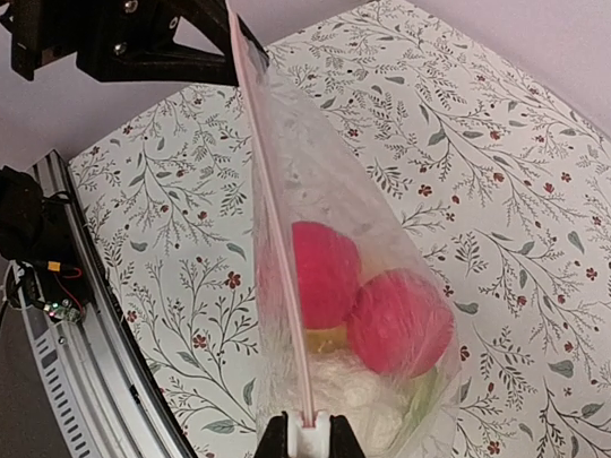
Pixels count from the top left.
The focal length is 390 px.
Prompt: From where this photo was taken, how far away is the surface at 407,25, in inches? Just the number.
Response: 25

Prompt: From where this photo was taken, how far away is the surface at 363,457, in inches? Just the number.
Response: 3

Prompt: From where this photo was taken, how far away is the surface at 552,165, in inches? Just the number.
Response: 18

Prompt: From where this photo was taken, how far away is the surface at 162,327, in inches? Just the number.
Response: 16

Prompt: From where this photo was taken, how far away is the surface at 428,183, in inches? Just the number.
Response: 18

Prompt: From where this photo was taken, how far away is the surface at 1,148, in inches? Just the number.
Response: 19

